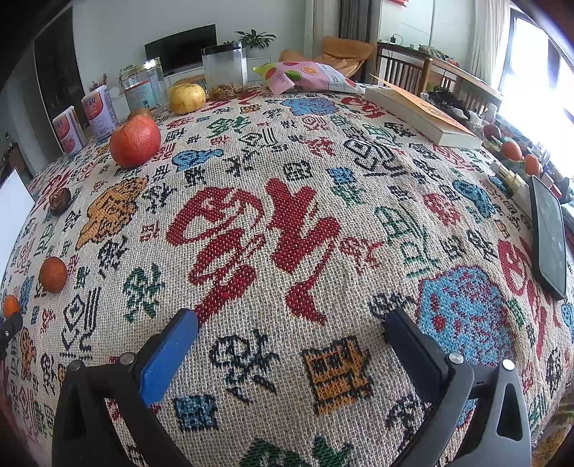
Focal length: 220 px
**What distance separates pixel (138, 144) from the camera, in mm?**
The camera is 183 mm from pixel (138, 144).

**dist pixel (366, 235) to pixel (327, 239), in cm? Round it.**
Estimated: 3 cm.

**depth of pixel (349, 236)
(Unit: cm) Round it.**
Somewhere near 14 cm.

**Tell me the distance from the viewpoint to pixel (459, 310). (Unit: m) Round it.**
Roughly 0.11 m from the viewpoint.

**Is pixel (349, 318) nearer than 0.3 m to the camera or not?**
Yes

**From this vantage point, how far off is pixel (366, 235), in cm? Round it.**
I'd say 14 cm.

